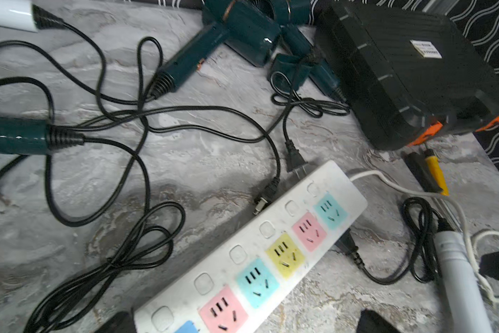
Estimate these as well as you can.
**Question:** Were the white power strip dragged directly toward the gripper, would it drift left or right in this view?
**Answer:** Right.

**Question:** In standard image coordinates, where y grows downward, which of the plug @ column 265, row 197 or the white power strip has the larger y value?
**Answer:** The white power strip.

